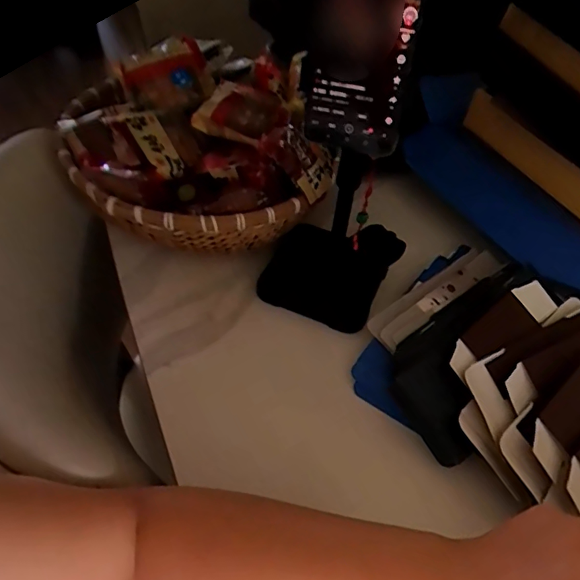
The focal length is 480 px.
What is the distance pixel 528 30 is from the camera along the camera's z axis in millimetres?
495

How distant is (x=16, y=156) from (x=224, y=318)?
0.896ft

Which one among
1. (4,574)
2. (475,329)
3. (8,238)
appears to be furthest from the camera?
(8,238)

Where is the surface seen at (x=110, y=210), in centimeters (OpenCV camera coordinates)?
(-18.6, -8.2, 49.3)

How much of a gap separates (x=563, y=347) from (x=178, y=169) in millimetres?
400

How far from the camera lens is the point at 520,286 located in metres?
0.453

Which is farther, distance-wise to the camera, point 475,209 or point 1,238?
point 1,238

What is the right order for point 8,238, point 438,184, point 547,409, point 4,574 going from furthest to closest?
point 8,238, point 438,184, point 547,409, point 4,574

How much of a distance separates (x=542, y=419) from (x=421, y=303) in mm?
150

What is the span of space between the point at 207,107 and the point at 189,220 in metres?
0.119

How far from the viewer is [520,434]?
380mm

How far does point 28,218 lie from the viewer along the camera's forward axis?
65.1 centimetres

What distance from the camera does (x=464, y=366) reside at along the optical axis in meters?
0.402

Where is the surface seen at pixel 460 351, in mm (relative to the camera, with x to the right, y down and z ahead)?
(146, 53, 409)

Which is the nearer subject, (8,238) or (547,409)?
(547,409)

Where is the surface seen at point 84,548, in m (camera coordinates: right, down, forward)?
(-0.117, 0.148, 0.272)

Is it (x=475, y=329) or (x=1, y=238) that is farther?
(x=1, y=238)

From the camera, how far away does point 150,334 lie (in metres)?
0.486

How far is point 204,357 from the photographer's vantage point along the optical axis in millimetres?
467

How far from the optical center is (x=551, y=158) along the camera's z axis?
0.526 m

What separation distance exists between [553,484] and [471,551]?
128 millimetres

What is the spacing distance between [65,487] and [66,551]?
3.9cm

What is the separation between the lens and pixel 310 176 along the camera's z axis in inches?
19.05
